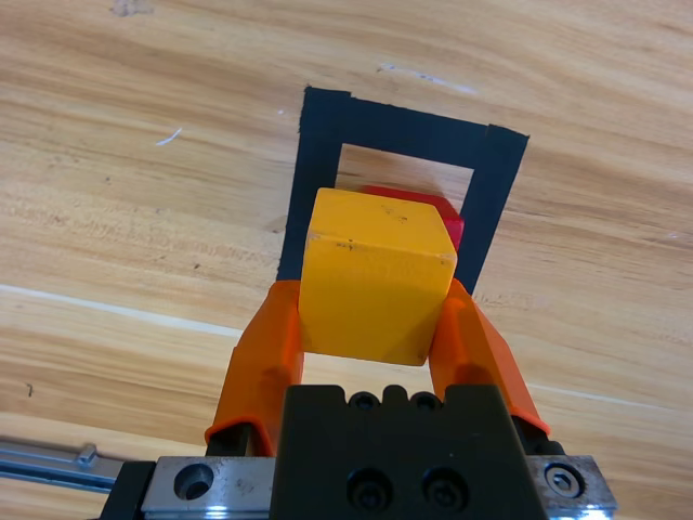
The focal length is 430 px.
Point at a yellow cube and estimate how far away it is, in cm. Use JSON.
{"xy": [381, 257], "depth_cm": 11.3}
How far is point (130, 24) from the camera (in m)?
0.18
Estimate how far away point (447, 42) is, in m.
0.18
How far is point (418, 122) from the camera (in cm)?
19.0
